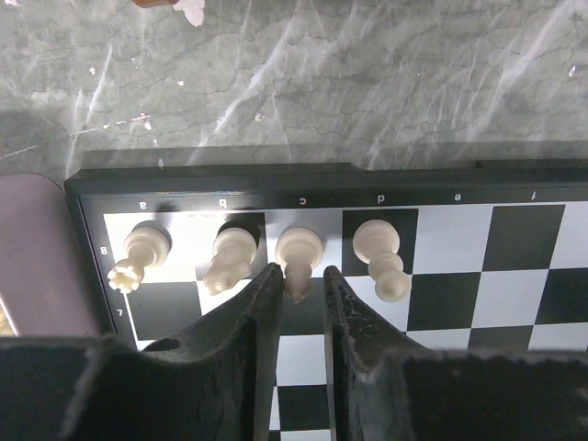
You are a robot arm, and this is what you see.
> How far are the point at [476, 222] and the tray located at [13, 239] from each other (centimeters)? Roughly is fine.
approx 18cm
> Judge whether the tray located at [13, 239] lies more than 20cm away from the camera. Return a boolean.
False
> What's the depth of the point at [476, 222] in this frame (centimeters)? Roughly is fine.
Close to 16cm.
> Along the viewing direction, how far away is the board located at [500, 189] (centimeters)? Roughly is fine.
The board located at [500, 189] sits about 16cm away.
